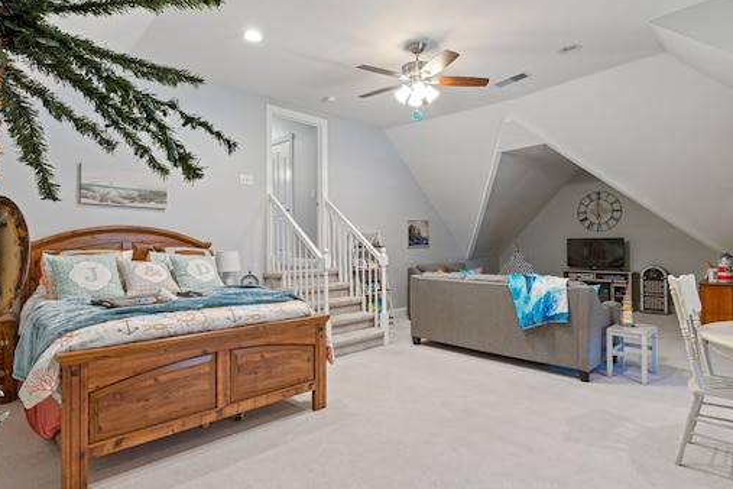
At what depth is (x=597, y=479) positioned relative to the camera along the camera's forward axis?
2.28 m

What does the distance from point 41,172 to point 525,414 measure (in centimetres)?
318

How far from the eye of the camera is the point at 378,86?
5163mm

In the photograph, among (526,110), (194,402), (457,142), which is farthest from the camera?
(457,142)

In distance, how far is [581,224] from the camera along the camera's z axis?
28.8ft

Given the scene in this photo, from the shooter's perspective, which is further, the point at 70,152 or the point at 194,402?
the point at 70,152

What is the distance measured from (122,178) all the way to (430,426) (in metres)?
3.73

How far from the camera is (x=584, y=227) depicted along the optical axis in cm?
875

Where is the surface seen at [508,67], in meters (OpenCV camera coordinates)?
(1.46, -1.83, 4.55)

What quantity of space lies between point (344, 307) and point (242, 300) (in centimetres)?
233

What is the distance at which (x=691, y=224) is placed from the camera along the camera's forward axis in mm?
6106

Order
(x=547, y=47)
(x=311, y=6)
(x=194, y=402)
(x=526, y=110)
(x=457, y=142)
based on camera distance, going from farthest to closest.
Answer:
(x=457, y=142) → (x=526, y=110) → (x=547, y=47) → (x=311, y=6) → (x=194, y=402)

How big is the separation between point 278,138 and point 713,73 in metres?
5.54

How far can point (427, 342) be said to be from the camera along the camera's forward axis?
5.34m

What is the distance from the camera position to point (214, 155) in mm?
5014

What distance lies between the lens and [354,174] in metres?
6.67

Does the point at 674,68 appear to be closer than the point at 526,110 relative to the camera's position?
Yes

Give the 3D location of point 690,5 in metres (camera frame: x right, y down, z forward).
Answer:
(2.46, -1.82, 3.36)

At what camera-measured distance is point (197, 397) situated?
8.52 ft

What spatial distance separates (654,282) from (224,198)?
7.24m

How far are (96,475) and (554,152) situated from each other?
22.2ft

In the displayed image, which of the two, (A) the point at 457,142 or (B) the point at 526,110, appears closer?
(B) the point at 526,110

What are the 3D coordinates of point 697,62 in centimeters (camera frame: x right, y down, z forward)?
(294, -161, 394)
